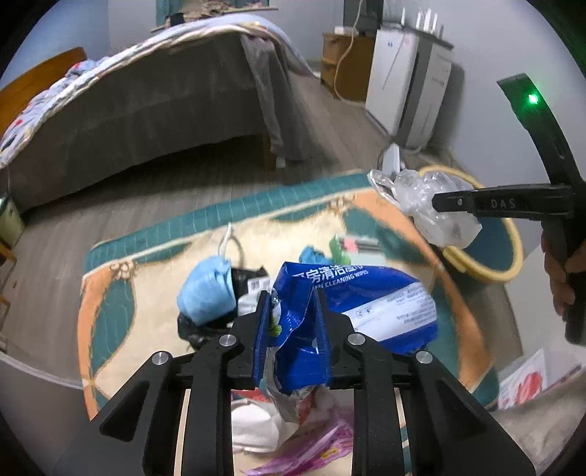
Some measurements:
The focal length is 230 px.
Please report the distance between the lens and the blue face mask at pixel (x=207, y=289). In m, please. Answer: approx. 0.184 m
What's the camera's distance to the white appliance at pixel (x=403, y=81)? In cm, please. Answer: approx. 68.5 cm
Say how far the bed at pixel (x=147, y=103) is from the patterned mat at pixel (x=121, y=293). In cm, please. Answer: approx. 59.2 cm
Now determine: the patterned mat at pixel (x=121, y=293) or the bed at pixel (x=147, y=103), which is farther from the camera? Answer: the bed
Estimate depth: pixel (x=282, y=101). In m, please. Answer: approx. 0.551 m
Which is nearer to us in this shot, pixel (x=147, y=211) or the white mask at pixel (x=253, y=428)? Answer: the white mask at pixel (x=253, y=428)
